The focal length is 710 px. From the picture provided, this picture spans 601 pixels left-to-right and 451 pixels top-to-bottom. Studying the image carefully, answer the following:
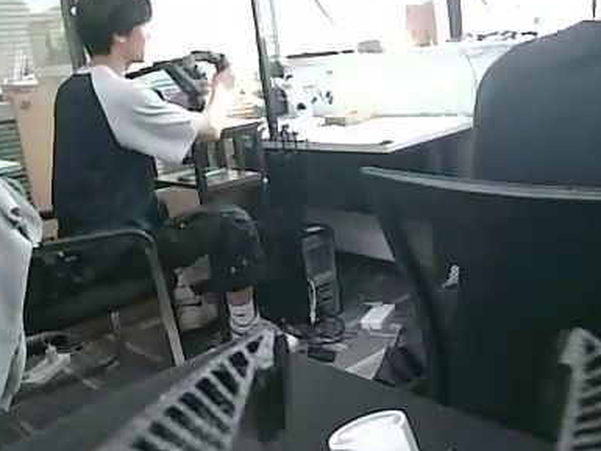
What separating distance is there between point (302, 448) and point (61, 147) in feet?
5.498

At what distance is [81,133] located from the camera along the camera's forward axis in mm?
2042

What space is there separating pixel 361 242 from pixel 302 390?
207.0cm

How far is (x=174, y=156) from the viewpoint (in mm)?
2135

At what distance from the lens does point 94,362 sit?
239.0cm

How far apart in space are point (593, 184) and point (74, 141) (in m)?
1.620

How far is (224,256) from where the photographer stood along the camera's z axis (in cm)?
224.9

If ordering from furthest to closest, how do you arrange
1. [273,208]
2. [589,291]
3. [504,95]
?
[273,208]
[504,95]
[589,291]

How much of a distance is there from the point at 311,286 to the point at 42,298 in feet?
2.828

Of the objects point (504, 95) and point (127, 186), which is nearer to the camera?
point (504, 95)

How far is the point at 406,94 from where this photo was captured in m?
2.762

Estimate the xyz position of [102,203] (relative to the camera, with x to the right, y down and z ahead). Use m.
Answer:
(-0.565, -0.063, 2.071)

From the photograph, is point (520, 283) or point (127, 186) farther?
point (127, 186)

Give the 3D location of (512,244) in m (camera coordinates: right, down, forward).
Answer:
(0.216, 0.019, 0.709)

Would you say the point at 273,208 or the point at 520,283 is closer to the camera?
the point at 520,283

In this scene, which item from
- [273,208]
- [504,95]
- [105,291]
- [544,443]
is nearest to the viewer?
[544,443]

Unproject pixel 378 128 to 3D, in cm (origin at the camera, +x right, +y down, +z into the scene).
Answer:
(27.7, -34.4, 249.9)

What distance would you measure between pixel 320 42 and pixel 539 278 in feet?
8.967

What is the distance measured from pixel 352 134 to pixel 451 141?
368 millimetres

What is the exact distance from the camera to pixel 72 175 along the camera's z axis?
205.4cm

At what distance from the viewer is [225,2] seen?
3.473 metres

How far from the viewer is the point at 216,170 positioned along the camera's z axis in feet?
8.482

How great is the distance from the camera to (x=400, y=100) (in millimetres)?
2788
